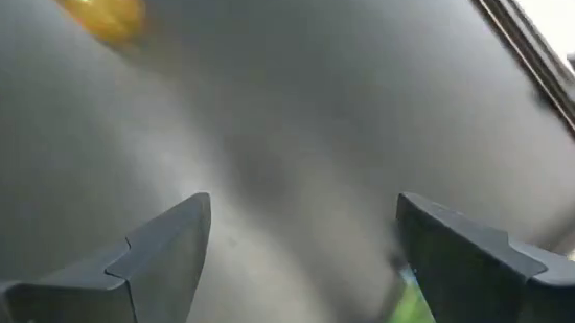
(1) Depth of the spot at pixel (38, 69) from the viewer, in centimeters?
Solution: 35.2 centimeters
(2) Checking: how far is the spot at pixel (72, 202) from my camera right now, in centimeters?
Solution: 35.2 centimeters
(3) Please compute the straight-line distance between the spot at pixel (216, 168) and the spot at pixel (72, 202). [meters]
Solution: 0.155 meters
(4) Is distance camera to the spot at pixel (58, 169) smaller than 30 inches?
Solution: yes
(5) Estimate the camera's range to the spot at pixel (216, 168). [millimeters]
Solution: 365 millimeters
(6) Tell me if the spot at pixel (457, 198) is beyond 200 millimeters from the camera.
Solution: yes
